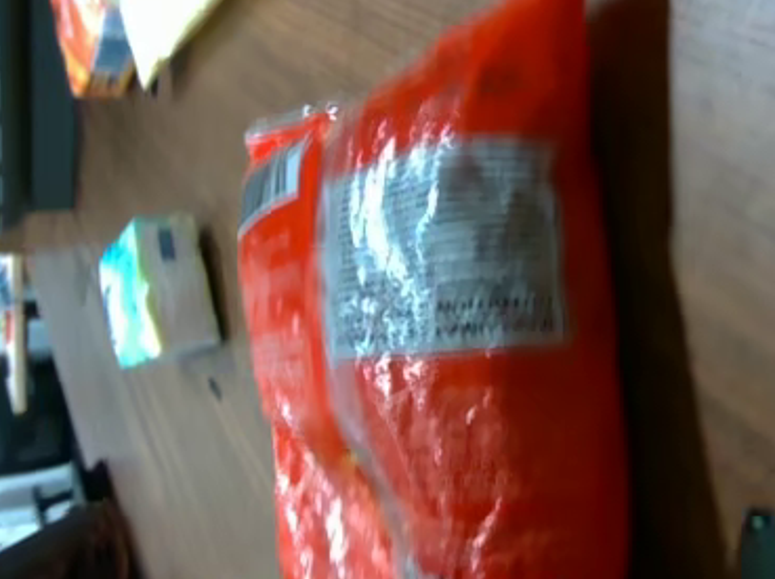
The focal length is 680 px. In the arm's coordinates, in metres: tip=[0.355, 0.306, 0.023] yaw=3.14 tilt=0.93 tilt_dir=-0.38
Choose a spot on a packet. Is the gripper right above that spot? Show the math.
Packet: pixel (461, 374)
Going straight down, the gripper lands at: (458, 526)
Error right in the image ≈ -0.002 m
Error up in the image ≈ 0.022 m
Image right, in the arm's axes = (cos(yaw), sin(yaw)) = (cos(3.14), sin(3.14)) = (-1.000, 0.002)
Image up, in the arm's axes = (-sin(yaw), cos(yaw)) = (-0.002, -1.000)
Move = error right × image right + error up × image up = -0.002 × (-1.000, 0.002) + 0.022 × (-0.002, -1.000) = (0.002, -0.022) m
Goal = tip + move = (0.355, 0.306) + (0.002, -0.022) = (0.357, 0.284) m
Length of the move = √(0.002² + (-0.022)²) = 0.022 m
Lined up (within 0.02 m)? 0.022 ≥ 0.02, so no
